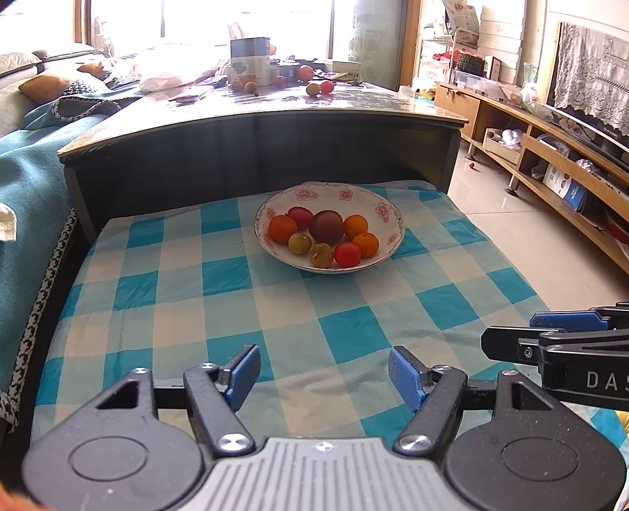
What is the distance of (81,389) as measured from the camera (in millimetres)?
210

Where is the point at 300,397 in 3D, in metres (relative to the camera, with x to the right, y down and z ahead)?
(-0.012, 0.117, 0.236)

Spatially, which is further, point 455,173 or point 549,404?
point 455,173

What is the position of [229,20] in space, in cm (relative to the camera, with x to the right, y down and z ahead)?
(-90.4, -250.2, 246.6)

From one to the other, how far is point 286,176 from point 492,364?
1.218ft

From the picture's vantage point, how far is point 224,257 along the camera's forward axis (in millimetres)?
367

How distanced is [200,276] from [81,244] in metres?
0.25

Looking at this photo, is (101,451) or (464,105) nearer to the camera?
(101,451)

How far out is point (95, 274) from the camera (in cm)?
33.0

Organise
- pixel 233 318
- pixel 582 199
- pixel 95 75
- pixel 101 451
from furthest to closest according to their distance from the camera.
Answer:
1. pixel 95 75
2. pixel 582 199
3. pixel 233 318
4. pixel 101 451

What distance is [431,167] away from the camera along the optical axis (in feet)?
1.67

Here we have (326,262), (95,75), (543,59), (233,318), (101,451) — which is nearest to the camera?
(101,451)

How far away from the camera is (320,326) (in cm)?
29.4

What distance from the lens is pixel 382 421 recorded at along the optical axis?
21.8cm

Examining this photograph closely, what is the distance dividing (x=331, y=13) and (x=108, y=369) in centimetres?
297.8

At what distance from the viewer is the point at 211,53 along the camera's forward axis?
81.7 centimetres

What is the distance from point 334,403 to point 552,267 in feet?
3.26

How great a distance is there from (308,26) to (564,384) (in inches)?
120.10

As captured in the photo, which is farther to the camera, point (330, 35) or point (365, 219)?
point (330, 35)

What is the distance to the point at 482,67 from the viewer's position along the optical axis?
147.0cm

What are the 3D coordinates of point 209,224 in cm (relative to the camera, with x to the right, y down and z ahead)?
(-14.7, -4.5, 41.4)

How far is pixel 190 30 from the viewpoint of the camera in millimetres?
2303

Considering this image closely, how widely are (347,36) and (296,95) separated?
2515mm
